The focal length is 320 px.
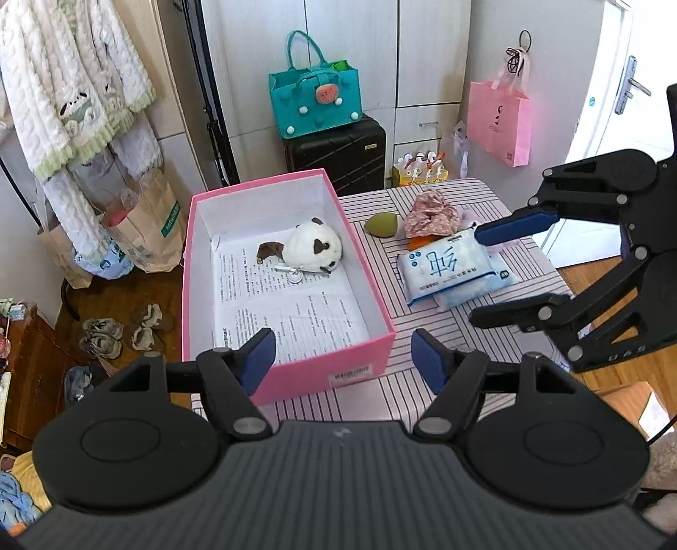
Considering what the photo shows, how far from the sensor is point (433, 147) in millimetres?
1416

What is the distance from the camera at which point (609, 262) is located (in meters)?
1.252

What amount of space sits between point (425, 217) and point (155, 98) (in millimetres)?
1086

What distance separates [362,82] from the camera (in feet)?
3.561

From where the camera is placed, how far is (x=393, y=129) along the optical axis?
1.285m

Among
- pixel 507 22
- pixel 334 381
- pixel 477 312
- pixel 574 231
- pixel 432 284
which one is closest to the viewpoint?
pixel 477 312

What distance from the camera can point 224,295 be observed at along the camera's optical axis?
0.436 m

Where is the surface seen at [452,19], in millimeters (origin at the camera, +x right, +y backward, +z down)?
(451, -936, -977)

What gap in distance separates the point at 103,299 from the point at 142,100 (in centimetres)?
96.5

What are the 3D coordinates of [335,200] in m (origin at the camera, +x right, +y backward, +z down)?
(-0.007, -0.410, -0.079)

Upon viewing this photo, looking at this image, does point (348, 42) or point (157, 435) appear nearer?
point (157, 435)

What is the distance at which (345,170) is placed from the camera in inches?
43.11

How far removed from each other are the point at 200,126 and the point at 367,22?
818 mm

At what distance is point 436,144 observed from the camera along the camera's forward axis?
1.410 m

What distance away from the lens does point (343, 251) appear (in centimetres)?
42.9

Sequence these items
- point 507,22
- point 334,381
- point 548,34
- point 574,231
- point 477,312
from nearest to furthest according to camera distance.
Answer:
point 477,312 → point 334,381 → point 548,34 → point 507,22 → point 574,231

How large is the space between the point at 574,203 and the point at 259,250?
42.4cm

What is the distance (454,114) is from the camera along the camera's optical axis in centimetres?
129.9

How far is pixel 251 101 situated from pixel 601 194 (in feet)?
3.724

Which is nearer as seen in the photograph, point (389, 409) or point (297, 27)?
point (389, 409)

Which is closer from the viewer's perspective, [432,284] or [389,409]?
[389,409]

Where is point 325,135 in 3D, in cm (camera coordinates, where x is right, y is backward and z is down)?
(-5.4, -101.1, -42.7)

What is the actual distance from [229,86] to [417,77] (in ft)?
2.436
